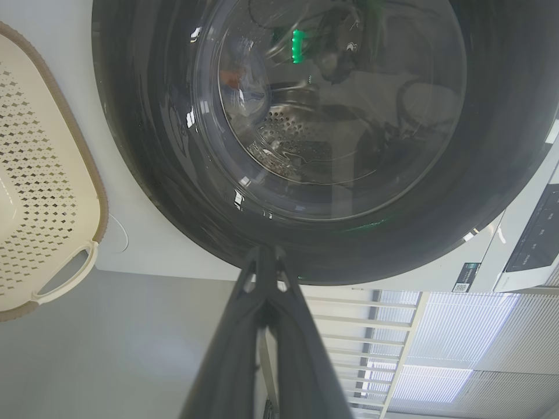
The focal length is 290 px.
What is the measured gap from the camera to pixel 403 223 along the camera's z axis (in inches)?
14.23

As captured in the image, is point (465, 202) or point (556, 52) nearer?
point (556, 52)

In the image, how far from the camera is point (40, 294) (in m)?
0.329

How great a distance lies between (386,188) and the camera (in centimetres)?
35.9

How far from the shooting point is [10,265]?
358 mm

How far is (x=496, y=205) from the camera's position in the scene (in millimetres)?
312

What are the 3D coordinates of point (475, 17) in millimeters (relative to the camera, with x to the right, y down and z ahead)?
(180, -177, 252)

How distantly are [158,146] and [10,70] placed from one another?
20.3cm

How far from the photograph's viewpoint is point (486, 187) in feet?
1.009

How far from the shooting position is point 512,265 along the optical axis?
410mm

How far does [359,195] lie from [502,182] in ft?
0.494

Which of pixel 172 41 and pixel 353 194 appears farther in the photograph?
pixel 353 194

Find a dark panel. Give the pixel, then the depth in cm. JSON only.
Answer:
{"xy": [548, 233], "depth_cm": 37.3}

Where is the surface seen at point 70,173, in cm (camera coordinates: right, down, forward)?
(-30.4, -5.2, 40.1)

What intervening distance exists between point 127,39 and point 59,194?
270 millimetres

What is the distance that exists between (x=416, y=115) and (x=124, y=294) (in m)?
0.695

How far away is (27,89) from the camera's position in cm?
33.4

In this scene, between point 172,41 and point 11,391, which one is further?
point 11,391
